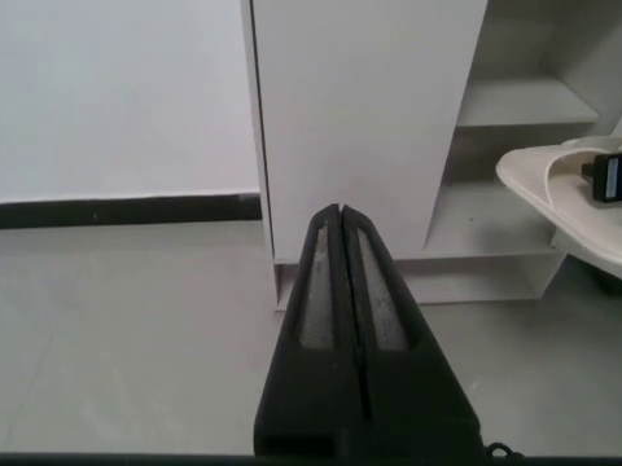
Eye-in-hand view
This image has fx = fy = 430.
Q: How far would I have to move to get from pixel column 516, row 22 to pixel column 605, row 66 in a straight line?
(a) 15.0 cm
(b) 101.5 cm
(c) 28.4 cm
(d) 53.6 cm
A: (a) 15.0 cm
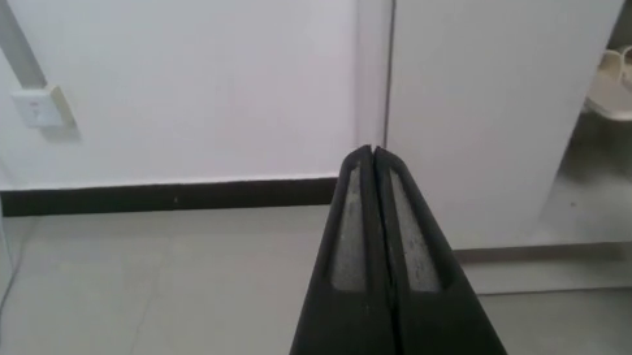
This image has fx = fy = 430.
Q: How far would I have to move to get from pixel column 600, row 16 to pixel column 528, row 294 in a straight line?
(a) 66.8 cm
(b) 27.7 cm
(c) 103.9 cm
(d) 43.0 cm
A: (d) 43.0 cm
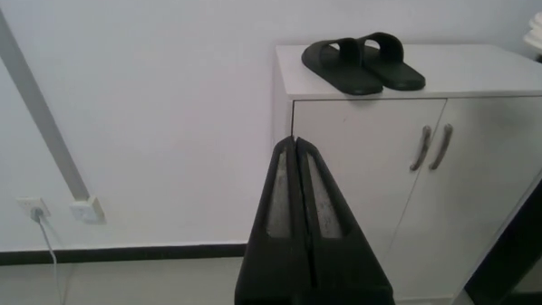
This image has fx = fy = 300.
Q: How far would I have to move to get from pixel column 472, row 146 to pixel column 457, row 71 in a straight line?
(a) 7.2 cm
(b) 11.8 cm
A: (b) 11.8 cm
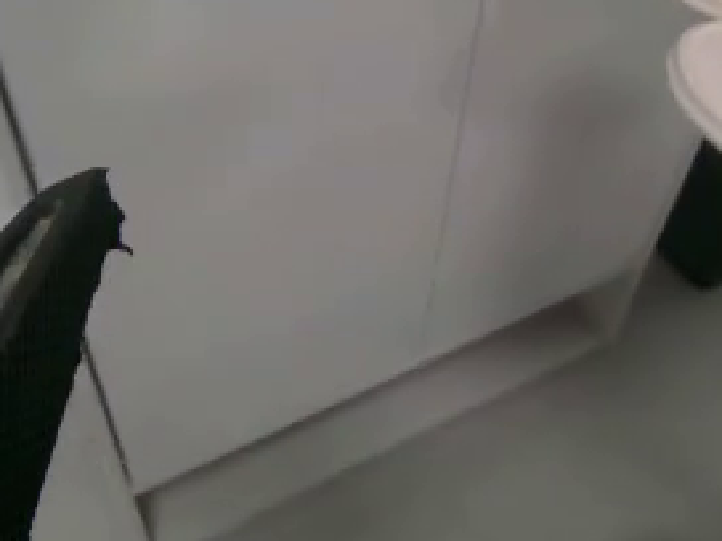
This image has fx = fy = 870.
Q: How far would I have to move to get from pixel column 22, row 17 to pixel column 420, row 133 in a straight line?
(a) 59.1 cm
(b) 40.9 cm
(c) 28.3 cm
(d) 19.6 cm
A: (d) 19.6 cm
